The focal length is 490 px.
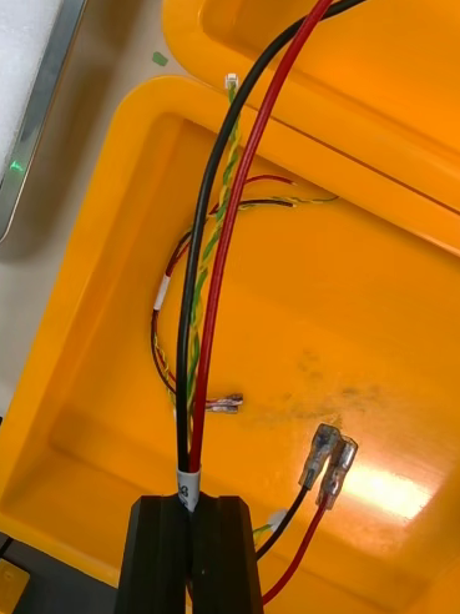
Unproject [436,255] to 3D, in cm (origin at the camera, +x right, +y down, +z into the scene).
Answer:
(11.3, -2.9, 27.6)

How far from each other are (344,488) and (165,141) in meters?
0.26

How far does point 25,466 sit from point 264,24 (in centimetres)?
30.2

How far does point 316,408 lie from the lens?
32.8cm

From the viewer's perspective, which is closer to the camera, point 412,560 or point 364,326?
point 364,326

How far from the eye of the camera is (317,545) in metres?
0.38

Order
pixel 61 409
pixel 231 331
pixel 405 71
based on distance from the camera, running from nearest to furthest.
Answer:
pixel 405 71 → pixel 231 331 → pixel 61 409

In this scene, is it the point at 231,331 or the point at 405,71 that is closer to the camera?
the point at 405,71

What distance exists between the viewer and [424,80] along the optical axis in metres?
0.24

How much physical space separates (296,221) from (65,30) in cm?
15.1

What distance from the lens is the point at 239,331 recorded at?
30.9 cm

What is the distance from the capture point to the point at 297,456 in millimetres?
347

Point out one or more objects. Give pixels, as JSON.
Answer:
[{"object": "red-and-black cable", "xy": [231, 211]}]

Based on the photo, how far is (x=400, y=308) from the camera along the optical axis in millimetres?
292

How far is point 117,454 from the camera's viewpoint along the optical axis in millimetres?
368

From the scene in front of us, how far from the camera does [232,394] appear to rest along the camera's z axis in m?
0.33

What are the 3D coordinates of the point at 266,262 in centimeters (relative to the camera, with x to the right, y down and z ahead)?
(2.1, -2.6, 28.7)

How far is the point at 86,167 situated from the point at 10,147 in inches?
1.70
